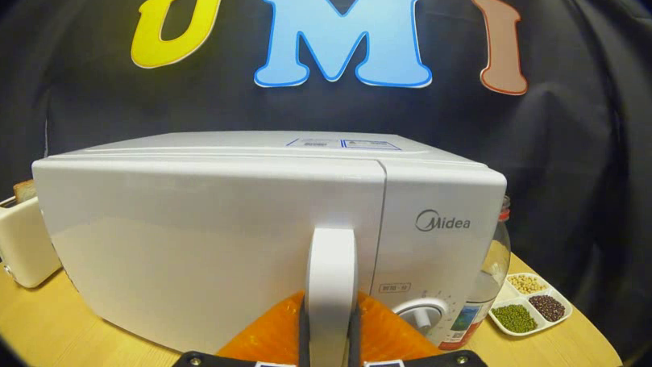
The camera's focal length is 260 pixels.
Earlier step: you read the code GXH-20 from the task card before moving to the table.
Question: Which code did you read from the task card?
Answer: GXH-20

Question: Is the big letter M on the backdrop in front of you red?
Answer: No, the letter M is light blue.

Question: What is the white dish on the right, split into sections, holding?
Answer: It holds what look like small beans or grains in green, dark red and yellow.

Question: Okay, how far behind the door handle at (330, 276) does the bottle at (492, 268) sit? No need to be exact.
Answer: 64 mm

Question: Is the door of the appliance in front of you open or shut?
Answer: The door looks shut.

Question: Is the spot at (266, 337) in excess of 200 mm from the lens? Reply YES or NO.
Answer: NO

